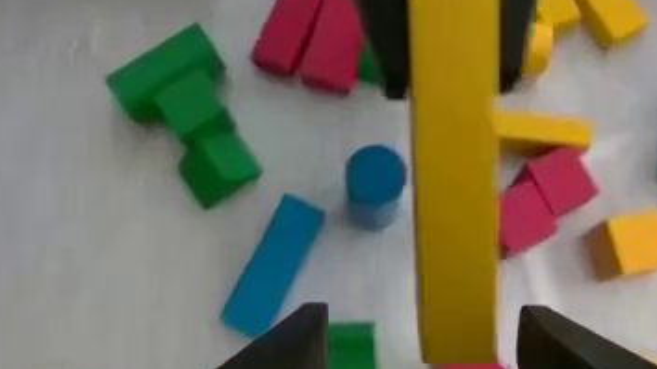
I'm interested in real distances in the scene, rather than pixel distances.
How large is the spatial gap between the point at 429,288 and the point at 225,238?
0.235m

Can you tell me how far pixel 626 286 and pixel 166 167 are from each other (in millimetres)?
268

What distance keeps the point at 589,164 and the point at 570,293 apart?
7.7 cm

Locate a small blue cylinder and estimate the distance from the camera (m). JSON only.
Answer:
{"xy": [373, 182], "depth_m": 0.281}

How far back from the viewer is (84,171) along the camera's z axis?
357 millimetres

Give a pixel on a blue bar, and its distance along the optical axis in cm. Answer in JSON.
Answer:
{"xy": [275, 262], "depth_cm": 32.0}

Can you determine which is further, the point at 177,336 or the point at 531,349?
the point at 177,336

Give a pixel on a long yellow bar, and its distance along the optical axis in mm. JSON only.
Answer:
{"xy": [457, 151], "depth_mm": 113}

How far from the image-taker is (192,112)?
1.082 feet

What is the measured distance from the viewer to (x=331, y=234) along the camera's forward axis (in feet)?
1.107

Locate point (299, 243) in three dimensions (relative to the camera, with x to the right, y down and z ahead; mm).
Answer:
(-15, 32, 322)

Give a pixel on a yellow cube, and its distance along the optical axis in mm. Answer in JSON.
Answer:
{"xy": [633, 241], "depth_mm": 296}

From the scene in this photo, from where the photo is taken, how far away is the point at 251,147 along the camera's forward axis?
1.165 feet

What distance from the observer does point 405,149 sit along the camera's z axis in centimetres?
34.8

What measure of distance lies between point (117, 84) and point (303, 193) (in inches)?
4.55

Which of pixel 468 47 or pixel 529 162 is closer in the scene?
pixel 468 47

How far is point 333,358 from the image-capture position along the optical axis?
0.991ft

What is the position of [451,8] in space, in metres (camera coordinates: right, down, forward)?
(0.022, -0.031, 0.108)

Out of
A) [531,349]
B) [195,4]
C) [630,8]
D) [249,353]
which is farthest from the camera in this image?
[195,4]

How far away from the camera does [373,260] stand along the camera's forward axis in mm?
332

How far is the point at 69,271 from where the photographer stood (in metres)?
0.340
